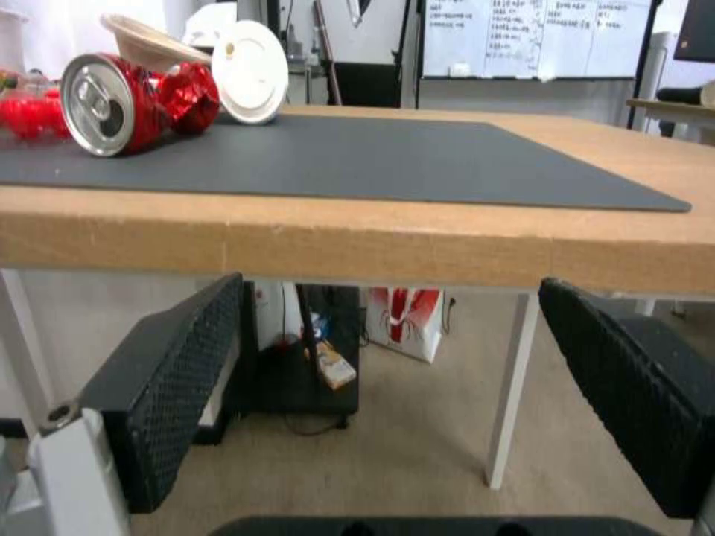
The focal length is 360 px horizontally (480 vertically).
The spot at column 281, row 374 is how far from the spot at column 596, row 438 in cm? Format: JSON Answer: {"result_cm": 99.4}
Tell me how far into the scene the spot at column 67, row 295 sits, measured from the camera. (Unit: cm) Format: JSON Answer: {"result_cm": 90.0}
What depth would a depth sensor at the camera report for the spot at column 160, row 122 in cm? Format: JSON Answer: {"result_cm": 28.1}
Which of the spot at column 608, row 56 and the spot at column 465, row 426 is the camera farther from? Format: JSON Answer: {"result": "spot at column 608, row 56"}
